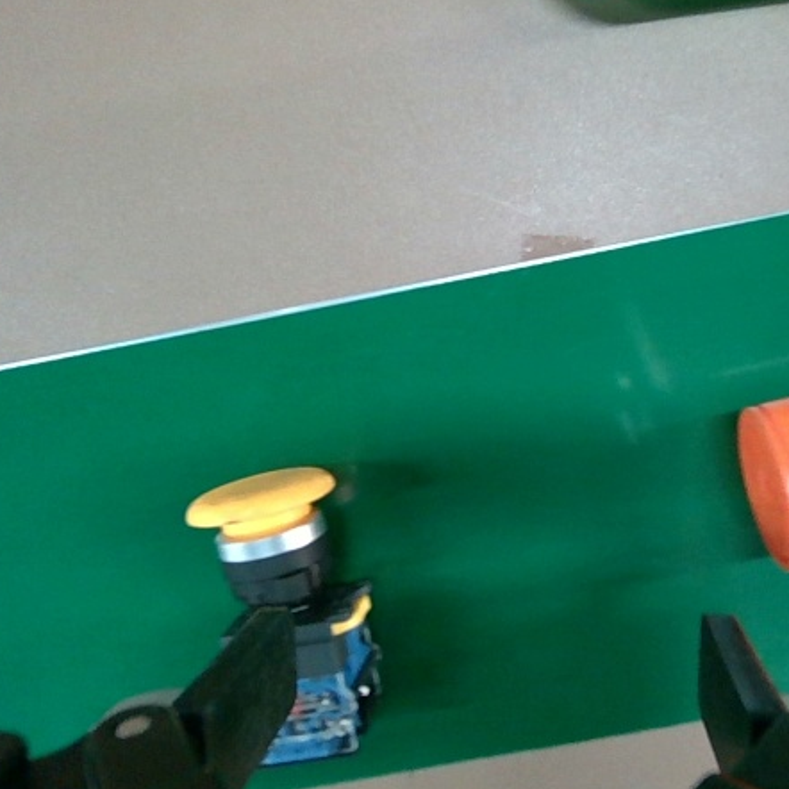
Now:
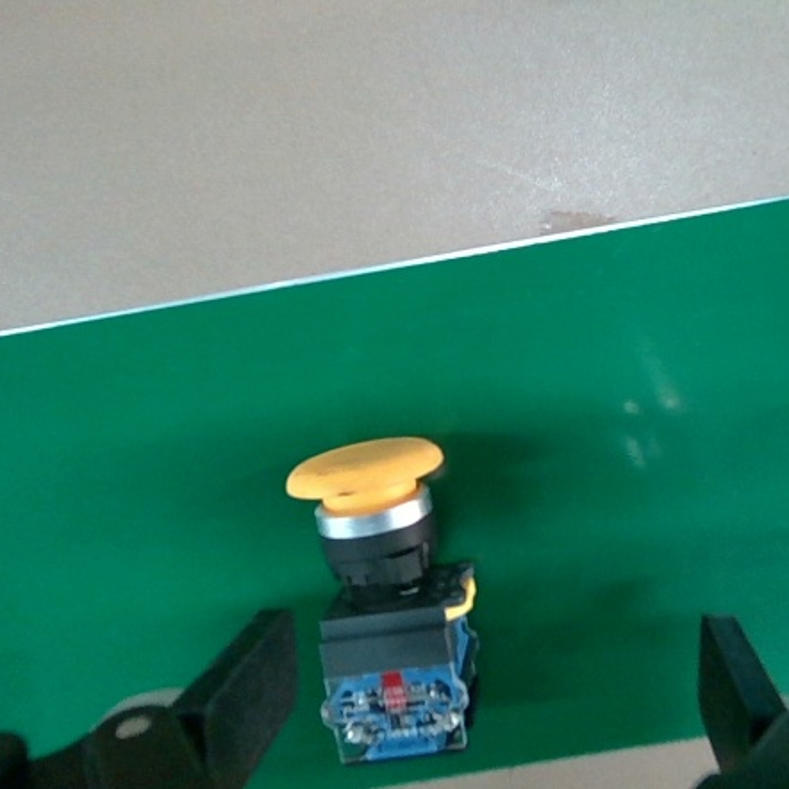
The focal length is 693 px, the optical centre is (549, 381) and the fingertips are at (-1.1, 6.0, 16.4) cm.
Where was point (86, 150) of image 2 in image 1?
[100, 189]
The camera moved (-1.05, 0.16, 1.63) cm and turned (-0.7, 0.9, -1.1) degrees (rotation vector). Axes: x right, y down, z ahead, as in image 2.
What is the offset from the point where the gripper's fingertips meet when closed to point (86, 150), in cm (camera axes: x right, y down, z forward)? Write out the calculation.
Same point in image 1: (100, 189)
Lens distortion: small
With the camera's turn undone = (100, 189) rotated by (0.7, -0.9, 1.1) degrees = (87, 169)
Parallax in y = 169 - 150 = 19 px
Pixels from centre = 169 - 381 = -212 px
Depth = (focal length · move down - pixels from centre · move ahead) / parallax = (693 · 0.16 - (-212) · 1.63) / 19 = (110.88 - (-345.56)) / 19 = 456.44 / 19 = 24.0 cm
Right of the camera ≈ -16.2 cm
Down from the camera ≈ -8.1 cm
From the fingertips = (right, down, depth) - fingertips = (-16.2, -8.1, 24.0) - (-1.1, 6.0, 16.4) = (-15.1, -14.1, 7.6) cm
If I closed now, would that point be between the fingertips? no
